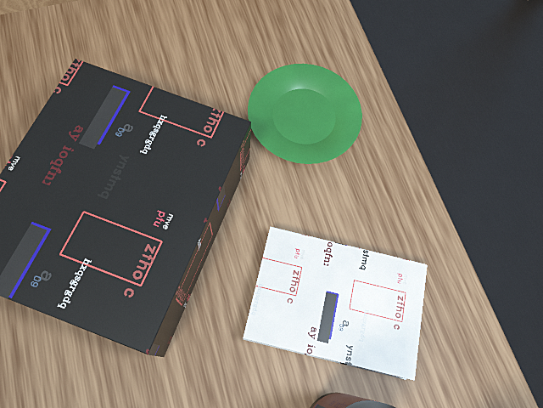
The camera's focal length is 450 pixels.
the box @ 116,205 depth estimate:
17.2 inches
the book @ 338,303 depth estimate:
19.0 inches
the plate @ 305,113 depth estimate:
23.1 inches
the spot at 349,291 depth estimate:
19.2 inches
